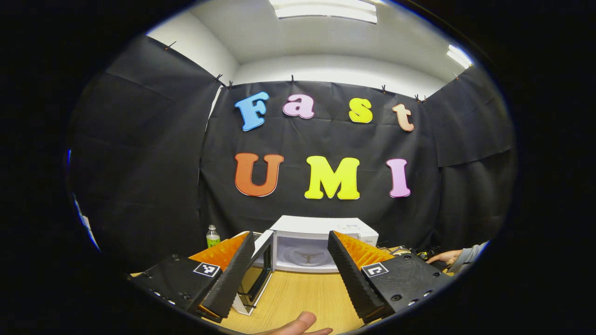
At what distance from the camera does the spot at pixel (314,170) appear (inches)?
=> 36 inches
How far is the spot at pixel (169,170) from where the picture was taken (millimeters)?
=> 640 millimeters
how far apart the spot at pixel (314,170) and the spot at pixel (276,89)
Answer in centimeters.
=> 77 centimeters
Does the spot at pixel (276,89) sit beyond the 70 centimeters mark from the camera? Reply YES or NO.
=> YES
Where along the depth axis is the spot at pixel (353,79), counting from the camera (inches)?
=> 43 inches
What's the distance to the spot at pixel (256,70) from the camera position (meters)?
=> 1.51 meters
